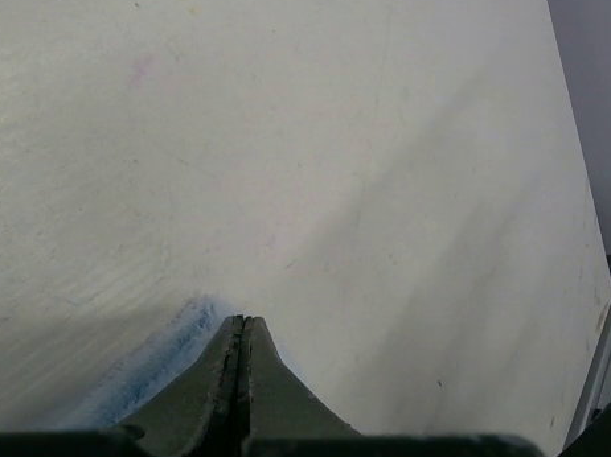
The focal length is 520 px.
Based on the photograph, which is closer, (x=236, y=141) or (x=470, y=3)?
(x=236, y=141)

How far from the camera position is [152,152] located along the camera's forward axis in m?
0.150

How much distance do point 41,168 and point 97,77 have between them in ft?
0.101

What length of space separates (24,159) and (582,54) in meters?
0.503

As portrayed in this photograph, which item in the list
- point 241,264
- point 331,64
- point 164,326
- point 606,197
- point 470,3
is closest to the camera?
point 164,326

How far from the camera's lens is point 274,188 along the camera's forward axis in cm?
18.6

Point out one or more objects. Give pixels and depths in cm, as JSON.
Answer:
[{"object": "towel", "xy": [154, 357], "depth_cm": 14.6}]

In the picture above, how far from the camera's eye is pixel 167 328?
0.150 m

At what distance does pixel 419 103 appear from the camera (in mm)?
265

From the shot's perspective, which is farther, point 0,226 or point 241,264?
point 241,264

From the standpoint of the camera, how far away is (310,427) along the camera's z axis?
7.4 centimetres

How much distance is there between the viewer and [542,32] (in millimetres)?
406

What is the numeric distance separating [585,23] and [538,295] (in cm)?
26.3

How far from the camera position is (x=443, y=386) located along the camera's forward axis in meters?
0.265

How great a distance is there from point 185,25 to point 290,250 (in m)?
0.084

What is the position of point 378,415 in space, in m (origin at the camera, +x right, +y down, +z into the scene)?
(0.032, 0.081, 0.224)

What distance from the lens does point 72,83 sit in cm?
13.3

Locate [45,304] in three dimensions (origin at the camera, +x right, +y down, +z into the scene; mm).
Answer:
(-65, 19, 125)
